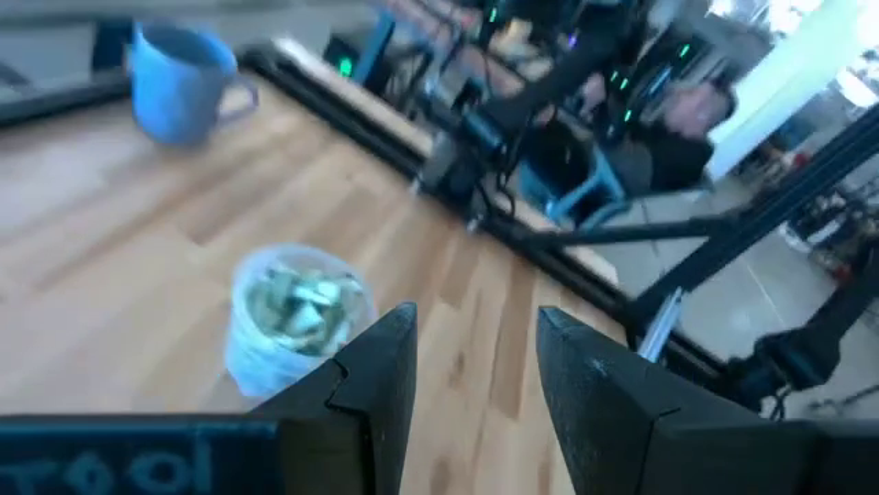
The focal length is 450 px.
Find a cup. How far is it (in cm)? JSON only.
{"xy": [184, 66], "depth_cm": 41.4}
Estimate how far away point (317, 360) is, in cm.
30.4
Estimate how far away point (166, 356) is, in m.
0.327
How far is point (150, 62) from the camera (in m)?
0.412
